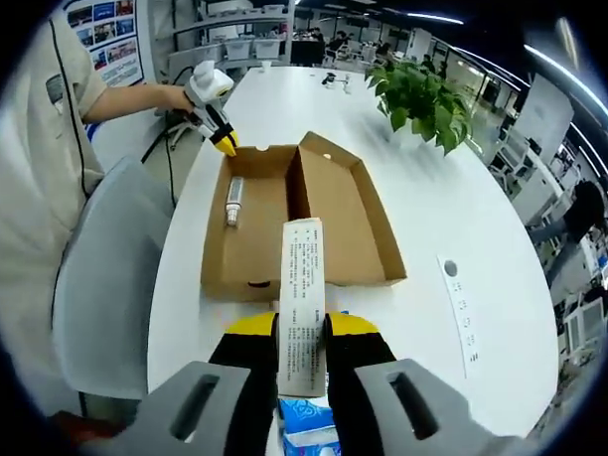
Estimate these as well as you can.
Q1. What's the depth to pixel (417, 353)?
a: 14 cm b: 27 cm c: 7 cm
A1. b

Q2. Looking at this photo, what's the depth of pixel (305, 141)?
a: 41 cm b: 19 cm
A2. a

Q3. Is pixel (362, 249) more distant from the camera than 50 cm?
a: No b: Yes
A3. a

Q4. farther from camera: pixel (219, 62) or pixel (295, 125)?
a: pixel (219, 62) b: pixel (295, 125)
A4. a

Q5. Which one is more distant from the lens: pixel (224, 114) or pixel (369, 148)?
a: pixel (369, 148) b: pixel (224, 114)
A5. a

